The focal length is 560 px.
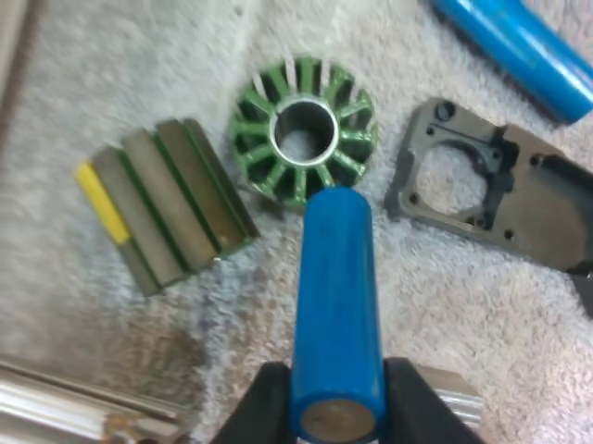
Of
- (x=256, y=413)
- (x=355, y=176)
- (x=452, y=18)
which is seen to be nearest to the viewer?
(x=256, y=413)

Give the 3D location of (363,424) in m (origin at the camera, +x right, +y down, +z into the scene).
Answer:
(0.008, 0.027, 0.081)

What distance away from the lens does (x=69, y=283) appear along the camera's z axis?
0.582ft

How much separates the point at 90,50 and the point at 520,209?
142mm

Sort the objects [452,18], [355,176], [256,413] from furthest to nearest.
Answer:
[452,18] → [355,176] → [256,413]

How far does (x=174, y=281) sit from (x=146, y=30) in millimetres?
82

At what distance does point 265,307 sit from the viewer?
178 millimetres

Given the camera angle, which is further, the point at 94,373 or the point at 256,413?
the point at 94,373

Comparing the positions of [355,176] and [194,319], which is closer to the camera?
[355,176]

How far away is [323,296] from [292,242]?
3.42 inches

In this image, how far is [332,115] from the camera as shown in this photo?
14.5cm

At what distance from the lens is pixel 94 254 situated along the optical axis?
6.99 inches

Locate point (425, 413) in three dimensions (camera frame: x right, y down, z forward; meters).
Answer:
(0.015, 0.023, 0.072)

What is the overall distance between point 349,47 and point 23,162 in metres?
0.108

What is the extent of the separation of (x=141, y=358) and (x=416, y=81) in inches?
4.85

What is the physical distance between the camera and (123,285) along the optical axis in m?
0.178

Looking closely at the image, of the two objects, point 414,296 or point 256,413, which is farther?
point 414,296

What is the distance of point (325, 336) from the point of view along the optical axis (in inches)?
3.36

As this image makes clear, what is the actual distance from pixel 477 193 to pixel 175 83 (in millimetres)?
101

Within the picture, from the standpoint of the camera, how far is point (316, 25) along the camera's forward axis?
0.179 meters

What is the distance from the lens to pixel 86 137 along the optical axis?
17.7 centimetres

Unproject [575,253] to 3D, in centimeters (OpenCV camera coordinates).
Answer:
(8.4, 0.7, 17.8)

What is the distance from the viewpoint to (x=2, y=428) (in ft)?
0.540
